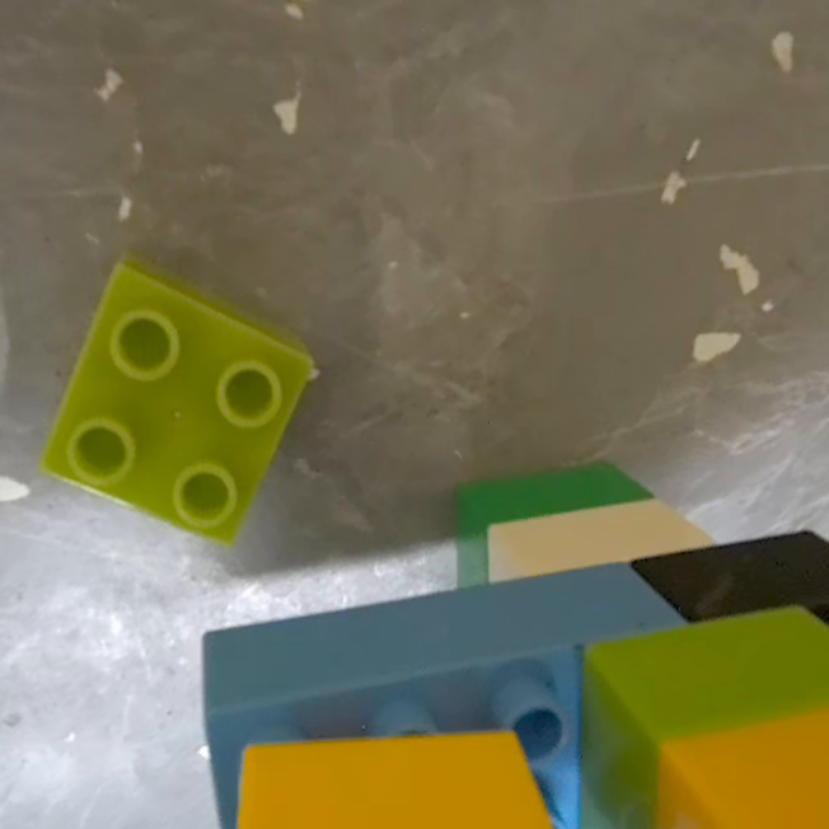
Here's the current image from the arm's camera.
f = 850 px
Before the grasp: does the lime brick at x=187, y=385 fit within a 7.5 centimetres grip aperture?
Yes
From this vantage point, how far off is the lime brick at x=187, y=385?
Approximately 12.7 centimetres
